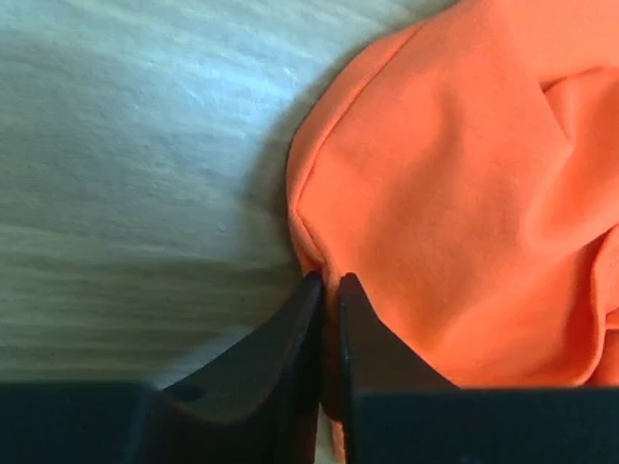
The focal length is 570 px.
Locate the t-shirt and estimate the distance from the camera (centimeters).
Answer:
[569,195], 16.7 centimeters

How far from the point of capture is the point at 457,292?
16.1 cm

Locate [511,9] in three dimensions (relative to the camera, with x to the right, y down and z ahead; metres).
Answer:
(0.062, -0.068, 0.170)

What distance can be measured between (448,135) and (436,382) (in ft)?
0.313

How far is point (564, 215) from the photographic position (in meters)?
0.163

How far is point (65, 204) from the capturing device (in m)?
0.128

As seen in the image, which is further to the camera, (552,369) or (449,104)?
(552,369)

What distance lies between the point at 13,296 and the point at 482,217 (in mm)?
117

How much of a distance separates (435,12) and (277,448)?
140 mm

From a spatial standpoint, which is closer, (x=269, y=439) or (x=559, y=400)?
(x=559, y=400)

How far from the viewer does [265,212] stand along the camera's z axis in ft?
0.501

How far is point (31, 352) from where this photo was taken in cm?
13.1

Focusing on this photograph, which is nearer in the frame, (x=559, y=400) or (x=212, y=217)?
(x=559, y=400)

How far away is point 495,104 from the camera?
0.523ft

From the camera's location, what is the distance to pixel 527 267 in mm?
157

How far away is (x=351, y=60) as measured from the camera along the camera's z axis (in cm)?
15.5

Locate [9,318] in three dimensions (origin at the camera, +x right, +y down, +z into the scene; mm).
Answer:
(-64, 18, 127)

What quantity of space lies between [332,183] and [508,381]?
9.0 centimetres
